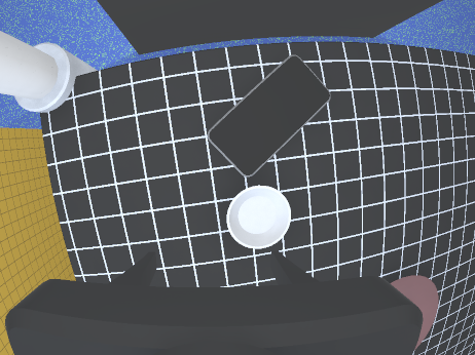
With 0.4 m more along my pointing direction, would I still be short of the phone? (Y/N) N
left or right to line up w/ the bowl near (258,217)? right
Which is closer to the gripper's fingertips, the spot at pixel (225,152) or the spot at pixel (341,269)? spot at pixel (225,152)
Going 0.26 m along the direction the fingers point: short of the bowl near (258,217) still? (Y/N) N
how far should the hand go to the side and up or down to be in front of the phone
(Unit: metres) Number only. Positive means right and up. [0.065, 0.098]
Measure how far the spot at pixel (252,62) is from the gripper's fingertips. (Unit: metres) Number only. 0.253
